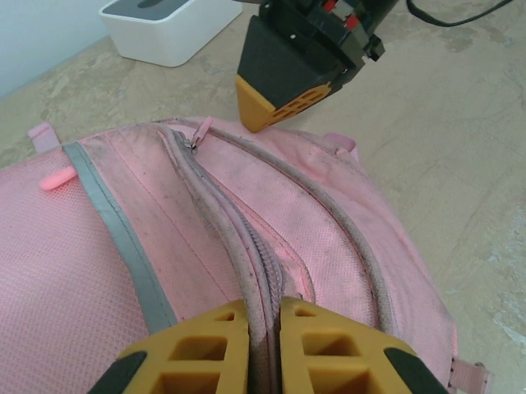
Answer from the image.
1. If the image were cropped to keep only x >= width / 2, would the part of the white box seen at x=159, y=32 be cut out?
A: yes B: no
A
2. Which side of centre would the white box seen at x=159, y=32 appear on in a copy of this photo wrongly mirrored left-to-right twice, right or left?
A: left B: right
A
